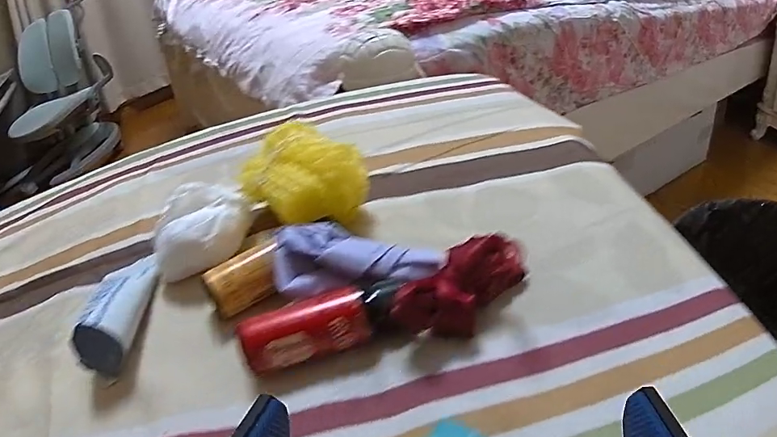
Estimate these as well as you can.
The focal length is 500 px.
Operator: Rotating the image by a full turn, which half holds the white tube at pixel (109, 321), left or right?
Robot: left
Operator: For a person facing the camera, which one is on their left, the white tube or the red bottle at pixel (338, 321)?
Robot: the red bottle
